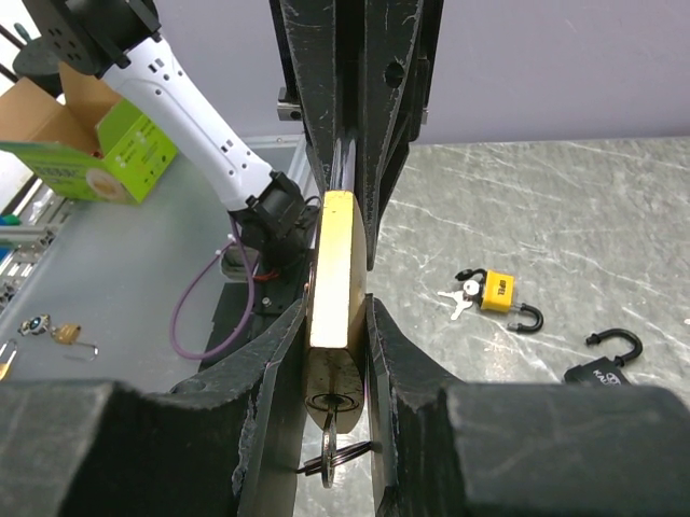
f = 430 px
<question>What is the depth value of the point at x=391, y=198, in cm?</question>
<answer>The camera is 68.2 cm from the point at x=391, y=198.</answer>
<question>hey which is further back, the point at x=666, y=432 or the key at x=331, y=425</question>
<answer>Looks like the key at x=331, y=425.</answer>
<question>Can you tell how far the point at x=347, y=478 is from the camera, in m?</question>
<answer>I'd estimate 0.451 m.</answer>
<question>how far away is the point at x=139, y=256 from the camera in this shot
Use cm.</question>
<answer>About 69.9 cm.</answer>
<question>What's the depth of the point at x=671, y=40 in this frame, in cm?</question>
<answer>Its depth is about 58.2 cm.</answer>
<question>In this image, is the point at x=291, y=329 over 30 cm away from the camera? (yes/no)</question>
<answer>no</answer>
